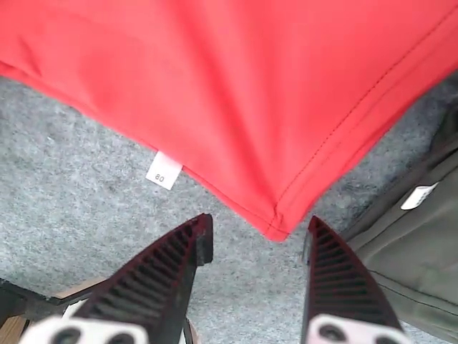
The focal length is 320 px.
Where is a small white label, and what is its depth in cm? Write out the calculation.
Pixel: (164, 170)
Edges: (151, 164), (177, 177)
Apparent size = √((177 − 151)² + (177 − 164)²) = 29 px
Real size ≈ 1.7 cm
Distance = focal length × real size / apparent size = 320 × 1.7 / 29 = 18.8 cm
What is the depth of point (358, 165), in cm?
18.2
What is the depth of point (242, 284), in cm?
24.6
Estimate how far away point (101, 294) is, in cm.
8.4
